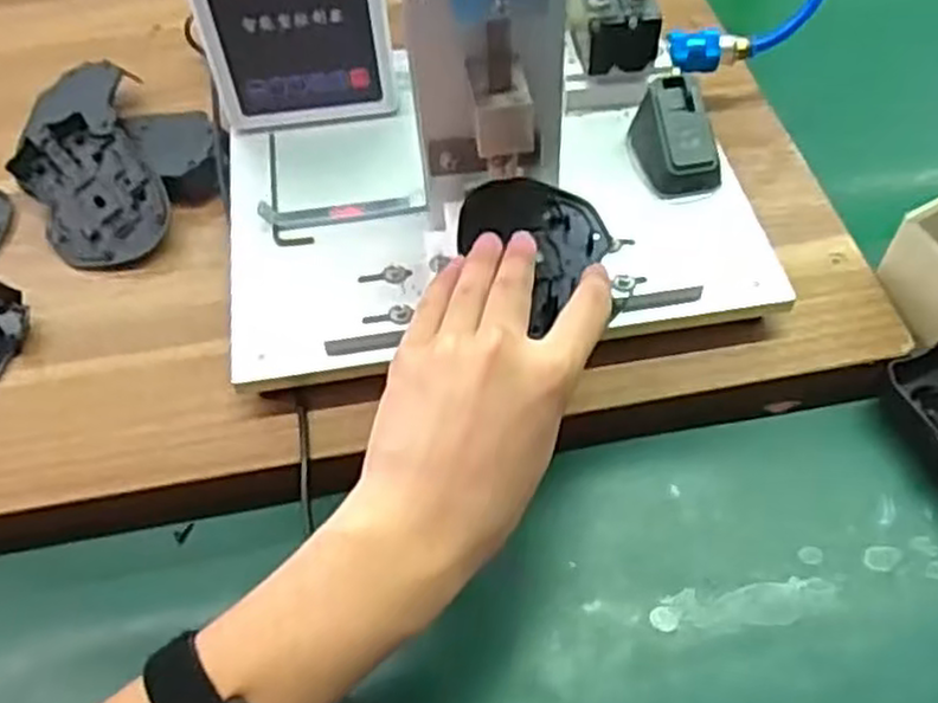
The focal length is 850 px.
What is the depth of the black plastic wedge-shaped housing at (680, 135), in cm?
51.0
